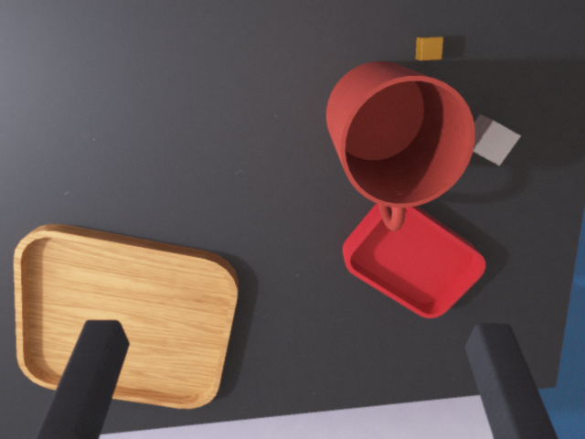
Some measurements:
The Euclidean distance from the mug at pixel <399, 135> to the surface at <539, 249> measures 195mm.
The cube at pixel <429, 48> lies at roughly 356mm from the camera.
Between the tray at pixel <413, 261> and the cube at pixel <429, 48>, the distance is 204mm.
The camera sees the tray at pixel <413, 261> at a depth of 452mm.
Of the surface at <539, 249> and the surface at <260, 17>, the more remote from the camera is the surface at <539, 249>.
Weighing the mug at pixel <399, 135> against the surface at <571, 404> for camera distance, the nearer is the mug at pixel <399, 135>.
